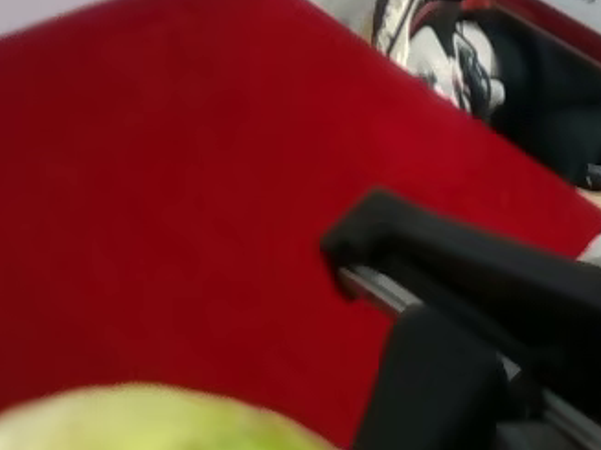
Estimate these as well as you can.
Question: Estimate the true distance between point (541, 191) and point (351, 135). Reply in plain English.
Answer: That's roughly 0.143 m.

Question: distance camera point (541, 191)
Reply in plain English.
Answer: Estimated at 0.779 m.

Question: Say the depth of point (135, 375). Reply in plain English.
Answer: Maybe 0.514 m.

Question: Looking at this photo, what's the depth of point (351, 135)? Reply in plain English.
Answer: I'd estimate 0.737 m.

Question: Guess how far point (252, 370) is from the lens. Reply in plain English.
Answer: It's about 0.546 m away.

